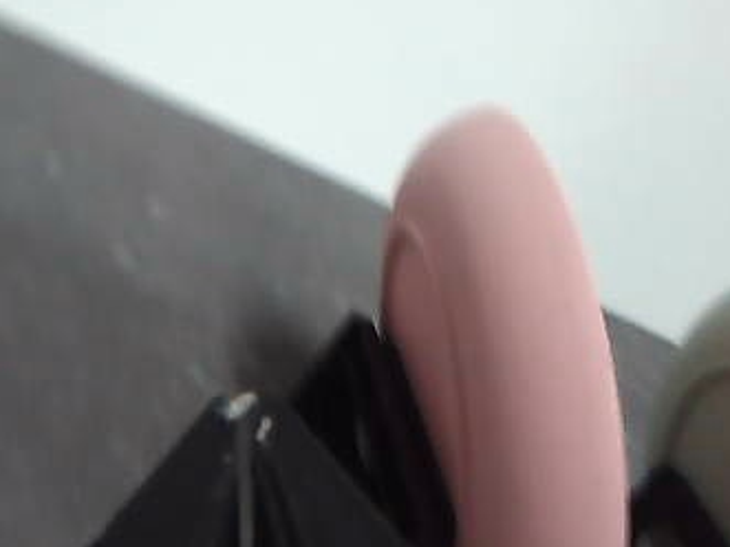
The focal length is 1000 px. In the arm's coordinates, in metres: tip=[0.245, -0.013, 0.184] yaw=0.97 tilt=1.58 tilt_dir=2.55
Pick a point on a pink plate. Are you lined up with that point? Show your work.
Pink plate: at (490, 312)
Spot straight below the gripper: below the picture
Gap right in the picture ≈ 0.082 m
Gap up in the picture ≈ 0.137 m
Picture right, in the arm's axes = (cos(yaw), sin(yaw)) = (cos(0.97), sin(0.97)) = (0.565, 0.825)
Picture up, in the arm's axes = (-sin(yaw), cos(yaw)) = (-0.825, 0.565)
Move = gap right · picture right + gap up · picture up = 0.082 · (0.565, 0.825) + 0.137 · (-0.825, 0.565) = (-0.067, 0.145) m
Goal = tip + move = (0.245, -0.013) + (-0.067, 0.145) = (0.178, 0.132) m
Distance to move = √((-0.067)² + 0.145²) = 0.160 m
Lined up (within 0.02 m)? 0.160 ≥ 0.02, so no
